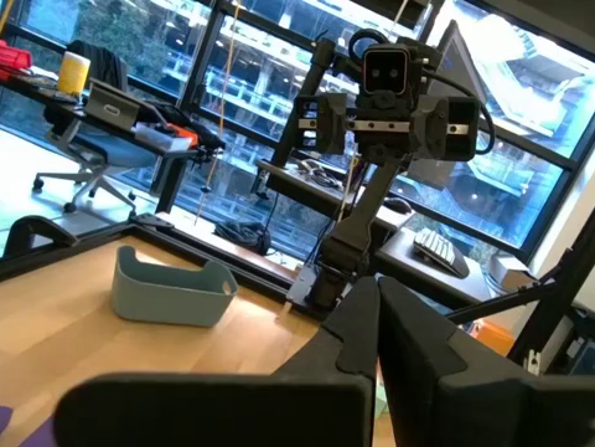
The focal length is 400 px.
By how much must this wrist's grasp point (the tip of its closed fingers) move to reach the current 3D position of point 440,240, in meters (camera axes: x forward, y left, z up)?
(1.340, -0.512, -0.042)

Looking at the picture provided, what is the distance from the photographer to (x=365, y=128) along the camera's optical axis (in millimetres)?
446

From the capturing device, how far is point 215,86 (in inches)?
137.71

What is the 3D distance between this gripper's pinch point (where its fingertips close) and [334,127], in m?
0.355

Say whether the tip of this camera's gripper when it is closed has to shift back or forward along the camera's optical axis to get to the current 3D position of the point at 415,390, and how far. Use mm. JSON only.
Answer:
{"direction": "back", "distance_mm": 42}

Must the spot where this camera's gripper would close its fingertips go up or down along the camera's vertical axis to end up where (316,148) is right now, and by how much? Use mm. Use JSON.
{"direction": "up", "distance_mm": 101}

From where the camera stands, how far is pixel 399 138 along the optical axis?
439 millimetres

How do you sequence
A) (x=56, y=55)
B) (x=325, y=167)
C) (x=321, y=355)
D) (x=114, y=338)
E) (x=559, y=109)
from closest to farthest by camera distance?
(x=321, y=355) → (x=114, y=338) → (x=325, y=167) → (x=559, y=109) → (x=56, y=55)

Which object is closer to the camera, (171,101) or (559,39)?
(559,39)

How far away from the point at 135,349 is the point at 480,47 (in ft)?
11.346

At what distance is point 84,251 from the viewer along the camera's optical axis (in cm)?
63.0

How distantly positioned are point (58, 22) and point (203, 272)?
12.766 feet

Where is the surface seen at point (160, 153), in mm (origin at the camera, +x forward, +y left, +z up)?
(1999, 651, 336)

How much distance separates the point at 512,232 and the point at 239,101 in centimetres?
261.5

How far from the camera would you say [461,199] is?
3.342 meters

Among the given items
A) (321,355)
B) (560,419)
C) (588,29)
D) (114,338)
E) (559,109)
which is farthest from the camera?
(559,109)

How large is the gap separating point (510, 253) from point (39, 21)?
446.3 centimetres

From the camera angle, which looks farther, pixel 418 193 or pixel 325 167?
pixel 418 193

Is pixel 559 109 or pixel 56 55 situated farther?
pixel 56 55

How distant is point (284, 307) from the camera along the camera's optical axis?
70.8cm

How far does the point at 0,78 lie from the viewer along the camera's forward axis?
1.994 m

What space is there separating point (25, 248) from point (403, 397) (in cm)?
62.7

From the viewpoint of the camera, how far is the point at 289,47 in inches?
131.19

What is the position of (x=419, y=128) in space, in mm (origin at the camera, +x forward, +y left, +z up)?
(397, -124, 96)

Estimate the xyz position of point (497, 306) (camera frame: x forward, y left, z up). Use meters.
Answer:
(0.660, -0.346, -0.143)

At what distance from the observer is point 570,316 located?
298.4 centimetres

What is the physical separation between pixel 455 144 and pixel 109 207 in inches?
120.12
